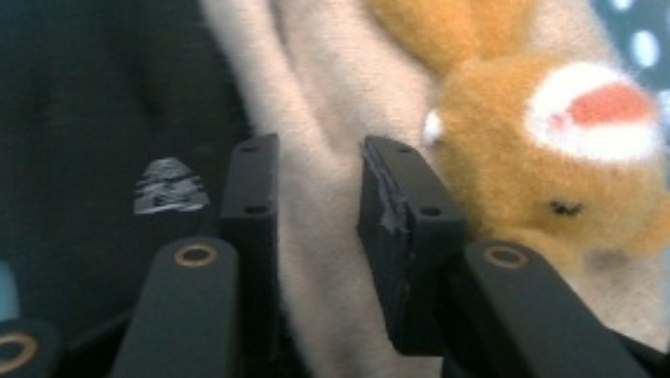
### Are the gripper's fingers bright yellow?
No, the gripper's fingers are black.

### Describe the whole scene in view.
Two black gripper fingers reach in over a soft beige fabric item. On the right is a fuzzy golden-orange plush with a white and orange-red patch, with a bit of blue, white-spotted material at the upper right. The left side is a dark surface with a small silvery-grey mark on it.

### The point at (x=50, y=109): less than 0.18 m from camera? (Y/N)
Y

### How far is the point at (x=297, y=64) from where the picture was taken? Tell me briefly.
Around 0.117 m.

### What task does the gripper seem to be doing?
It seems to be reaching for or picking up the soft beige fabric item.

